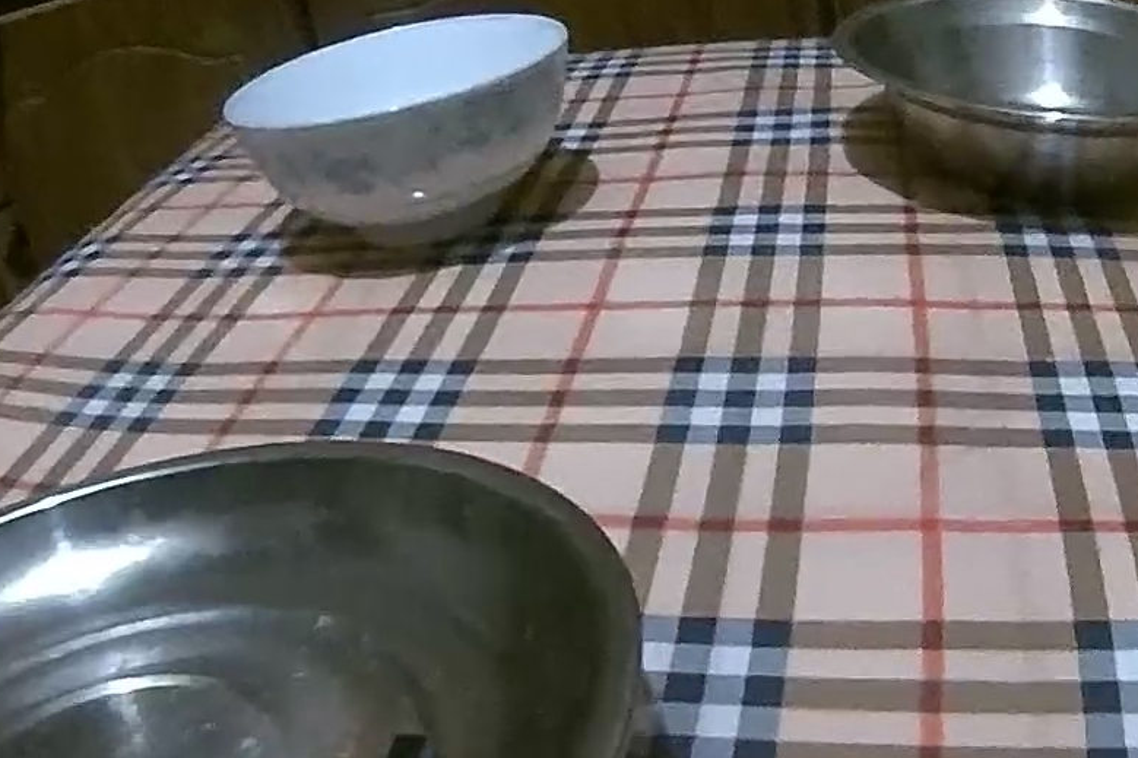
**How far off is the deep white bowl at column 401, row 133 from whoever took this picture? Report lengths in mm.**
331 mm

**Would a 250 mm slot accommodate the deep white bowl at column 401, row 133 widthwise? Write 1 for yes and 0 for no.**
1

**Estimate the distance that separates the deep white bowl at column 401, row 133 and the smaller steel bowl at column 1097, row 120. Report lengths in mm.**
225 mm

